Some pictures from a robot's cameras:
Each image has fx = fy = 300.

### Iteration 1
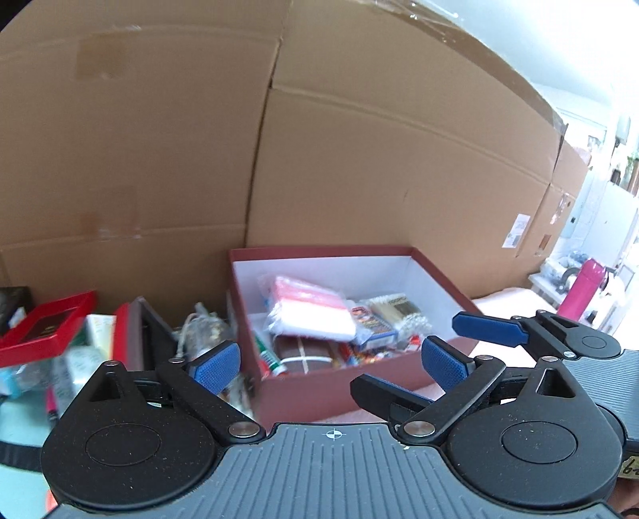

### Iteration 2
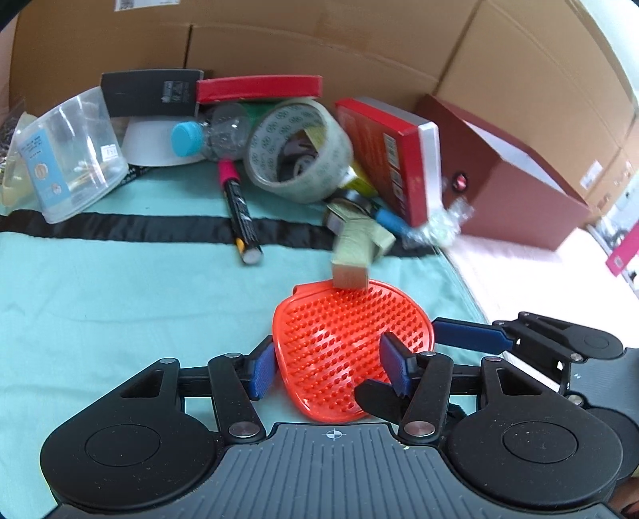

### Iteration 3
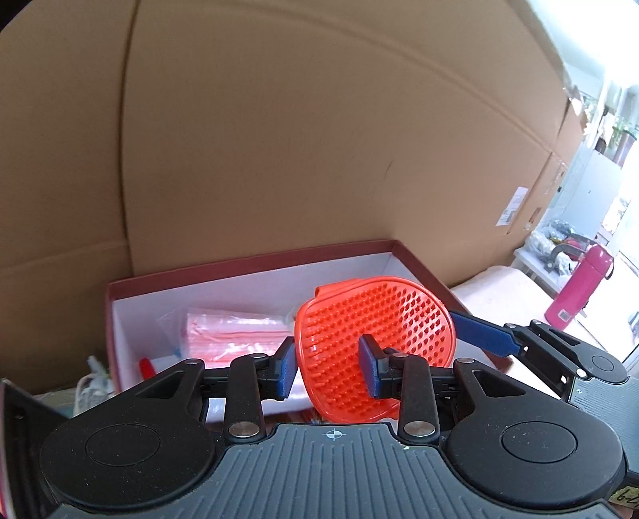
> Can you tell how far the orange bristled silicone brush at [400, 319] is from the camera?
Depth: 6.2 in.
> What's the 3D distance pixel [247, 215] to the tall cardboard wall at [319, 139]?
About 2.9 in apart.
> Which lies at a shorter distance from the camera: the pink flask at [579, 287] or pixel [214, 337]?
Pixel [214, 337].
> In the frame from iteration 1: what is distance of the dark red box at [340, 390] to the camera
That's 9.8 in.
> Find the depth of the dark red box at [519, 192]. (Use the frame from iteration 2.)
Estimated at 10.7 in.
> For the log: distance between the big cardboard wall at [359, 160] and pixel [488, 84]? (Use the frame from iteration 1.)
That's roughly 9.9 in.
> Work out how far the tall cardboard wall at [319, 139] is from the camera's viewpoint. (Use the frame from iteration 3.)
Estimated at 7.6 in.
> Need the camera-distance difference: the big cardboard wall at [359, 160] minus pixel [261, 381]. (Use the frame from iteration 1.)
Roughly 5.2 in farther from the camera.
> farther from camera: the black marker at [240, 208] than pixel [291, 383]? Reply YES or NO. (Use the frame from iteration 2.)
YES
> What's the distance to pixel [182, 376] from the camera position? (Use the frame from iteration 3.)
It's roughly 3.2 in from the lens.
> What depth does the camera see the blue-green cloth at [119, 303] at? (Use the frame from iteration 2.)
Its depth is about 5.8 in.
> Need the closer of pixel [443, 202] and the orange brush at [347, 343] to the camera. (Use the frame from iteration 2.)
It's the orange brush at [347, 343].
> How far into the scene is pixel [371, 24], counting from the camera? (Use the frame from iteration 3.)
Looks like 5.7 in.
